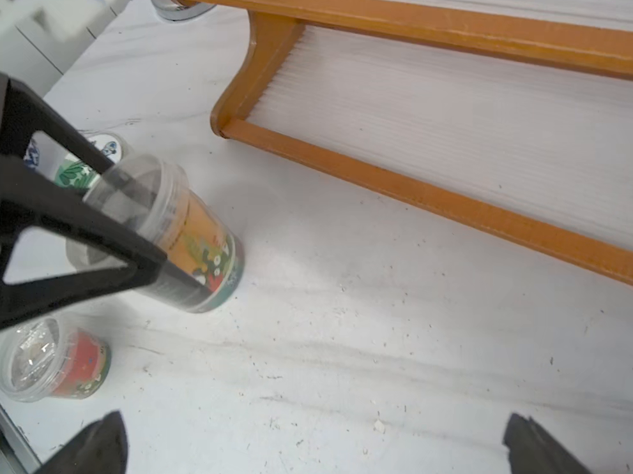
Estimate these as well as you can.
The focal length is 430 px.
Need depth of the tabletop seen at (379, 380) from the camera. 33.6 cm.
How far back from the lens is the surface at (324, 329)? 36.4 cm.
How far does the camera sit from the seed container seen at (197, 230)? 32.2 cm.
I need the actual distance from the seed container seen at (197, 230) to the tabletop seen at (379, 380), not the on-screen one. 17.4 cm.
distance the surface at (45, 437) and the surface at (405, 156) 40.8 cm.
